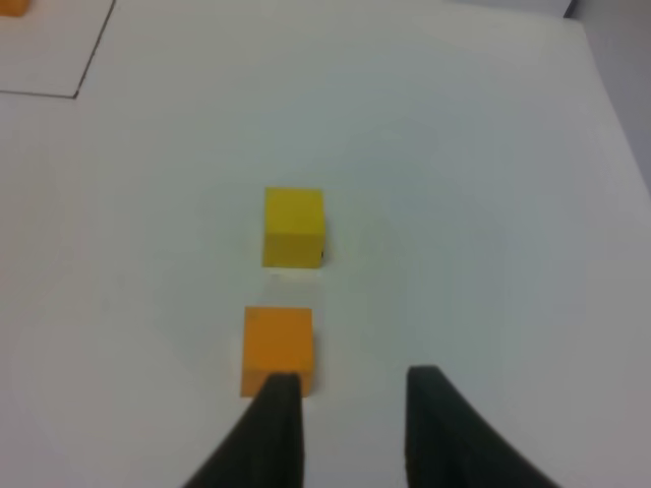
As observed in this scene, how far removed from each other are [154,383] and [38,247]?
126mm

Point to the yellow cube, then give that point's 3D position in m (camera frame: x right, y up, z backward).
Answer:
[293,227], at (-0.022, 0.012, -0.404)

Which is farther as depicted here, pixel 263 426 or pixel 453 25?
pixel 453 25

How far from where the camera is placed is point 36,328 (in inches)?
14.69

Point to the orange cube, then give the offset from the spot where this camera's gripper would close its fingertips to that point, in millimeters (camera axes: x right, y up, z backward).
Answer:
(277, 349), offset (-31, -30, -232)

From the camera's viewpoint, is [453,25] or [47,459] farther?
[453,25]

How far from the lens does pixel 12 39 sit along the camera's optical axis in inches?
20.96

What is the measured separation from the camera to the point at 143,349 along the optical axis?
37.6 cm

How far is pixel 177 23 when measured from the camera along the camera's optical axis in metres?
0.585

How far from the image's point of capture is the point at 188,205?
45.1cm

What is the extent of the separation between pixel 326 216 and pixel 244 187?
6.6 centimetres

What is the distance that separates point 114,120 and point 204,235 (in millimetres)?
134

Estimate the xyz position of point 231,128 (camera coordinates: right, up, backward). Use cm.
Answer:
(-7.9, 9.5, -50.9)

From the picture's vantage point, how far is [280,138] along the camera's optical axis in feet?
1.676

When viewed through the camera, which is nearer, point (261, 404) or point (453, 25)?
point (261, 404)

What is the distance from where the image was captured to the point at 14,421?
0.338 meters

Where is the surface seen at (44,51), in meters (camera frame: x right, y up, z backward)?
(-0.240, 0.164, -0.529)

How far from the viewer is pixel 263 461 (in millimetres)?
85

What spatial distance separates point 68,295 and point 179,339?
75 millimetres
